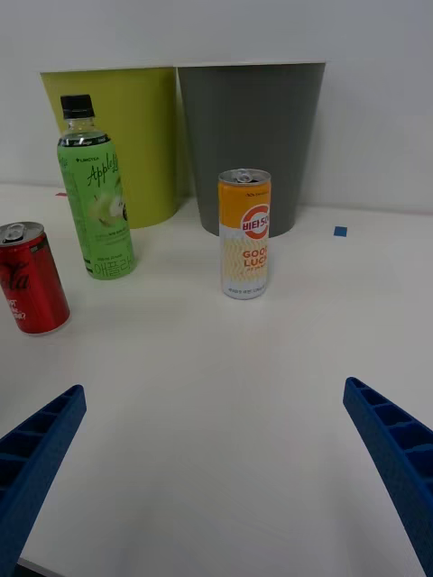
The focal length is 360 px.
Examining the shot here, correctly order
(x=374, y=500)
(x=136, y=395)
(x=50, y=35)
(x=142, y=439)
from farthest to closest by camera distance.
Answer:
(x=50, y=35) → (x=136, y=395) → (x=142, y=439) → (x=374, y=500)

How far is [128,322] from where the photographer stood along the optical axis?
37.7 centimetres

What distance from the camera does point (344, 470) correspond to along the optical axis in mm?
234

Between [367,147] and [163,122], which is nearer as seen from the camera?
[163,122]

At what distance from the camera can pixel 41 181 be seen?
0.81m

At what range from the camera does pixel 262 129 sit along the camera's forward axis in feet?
1.45

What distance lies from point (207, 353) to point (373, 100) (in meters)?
0.48

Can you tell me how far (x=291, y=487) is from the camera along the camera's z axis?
226 mm

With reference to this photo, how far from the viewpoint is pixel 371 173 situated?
0.60 m

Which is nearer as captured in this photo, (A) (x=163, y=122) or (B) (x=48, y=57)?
(A) (x=163, y=122)

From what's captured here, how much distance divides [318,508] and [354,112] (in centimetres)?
55.6

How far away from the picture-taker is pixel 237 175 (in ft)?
1.16

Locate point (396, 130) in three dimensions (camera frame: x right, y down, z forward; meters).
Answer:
(0.284, -0.250, 0.549)

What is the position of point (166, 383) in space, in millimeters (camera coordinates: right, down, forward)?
(-42, 81, 303)

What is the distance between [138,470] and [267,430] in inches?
3.77

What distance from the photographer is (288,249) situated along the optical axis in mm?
508

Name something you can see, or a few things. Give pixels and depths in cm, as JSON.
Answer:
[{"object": "red can", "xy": [32, 278], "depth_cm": 32.7}, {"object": "orange can", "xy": [244, 234], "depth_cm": 35.7}]

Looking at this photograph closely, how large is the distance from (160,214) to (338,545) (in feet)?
1.68
